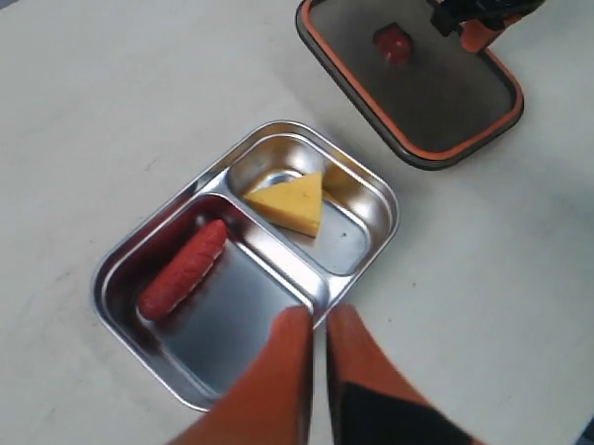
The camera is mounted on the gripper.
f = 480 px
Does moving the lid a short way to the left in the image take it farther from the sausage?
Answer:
No.
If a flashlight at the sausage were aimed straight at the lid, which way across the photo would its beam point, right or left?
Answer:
Right.
